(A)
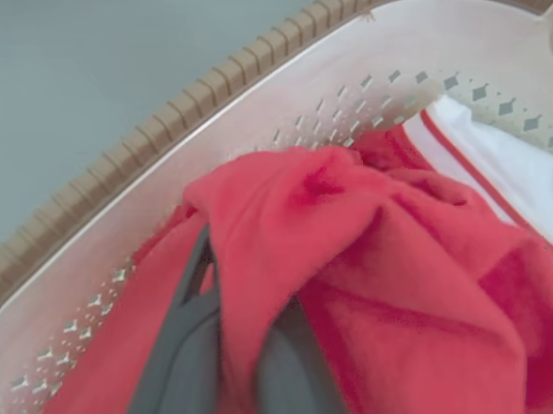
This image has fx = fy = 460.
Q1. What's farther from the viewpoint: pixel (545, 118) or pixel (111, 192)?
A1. Pixel (545, 118) is further.

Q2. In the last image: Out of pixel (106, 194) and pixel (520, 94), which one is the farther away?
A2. Pixel (520, 94), I'd say.

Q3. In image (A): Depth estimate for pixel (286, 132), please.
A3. About 18.5 centimetres from the camera.

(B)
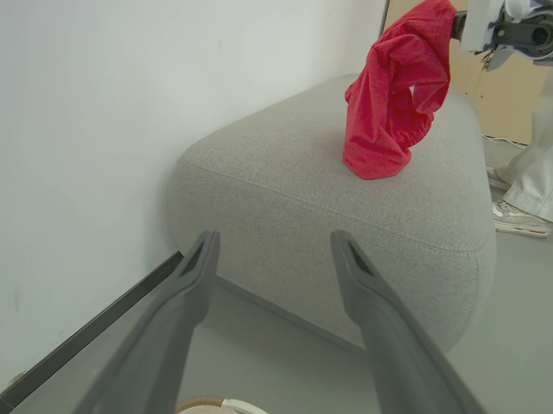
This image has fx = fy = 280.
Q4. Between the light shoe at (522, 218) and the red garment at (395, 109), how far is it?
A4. Roughly 81.0 centimetres.

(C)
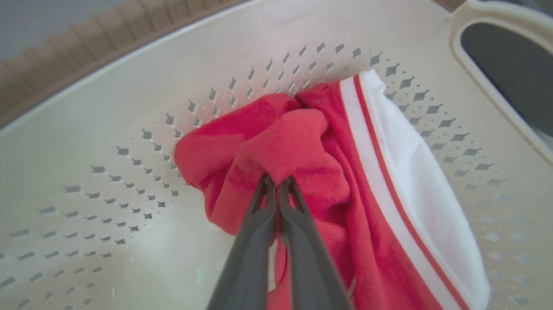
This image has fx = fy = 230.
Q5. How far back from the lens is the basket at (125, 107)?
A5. Roughly 9.5 centimetres from the viewpoint.

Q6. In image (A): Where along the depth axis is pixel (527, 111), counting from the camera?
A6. That's 19.4 centimetres.

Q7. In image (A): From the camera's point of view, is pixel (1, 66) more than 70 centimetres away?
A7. No.

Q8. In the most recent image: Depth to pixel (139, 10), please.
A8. About 7.0 centimetres.

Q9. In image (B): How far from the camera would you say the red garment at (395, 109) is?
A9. Estimated at 37.0 centimetres.

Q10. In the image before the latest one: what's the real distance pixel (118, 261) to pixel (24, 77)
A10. Around 33.8 centimetres.

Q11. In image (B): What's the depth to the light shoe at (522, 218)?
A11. Roughly 86.0 centimetres.

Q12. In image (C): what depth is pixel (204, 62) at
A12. Around 10.5 centimetres.

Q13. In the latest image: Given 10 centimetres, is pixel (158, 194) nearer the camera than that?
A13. No.

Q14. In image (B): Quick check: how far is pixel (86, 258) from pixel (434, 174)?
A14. Somewhere around 58.4 centimetres.

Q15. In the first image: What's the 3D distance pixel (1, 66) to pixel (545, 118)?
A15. I get 33.1 centimetres.

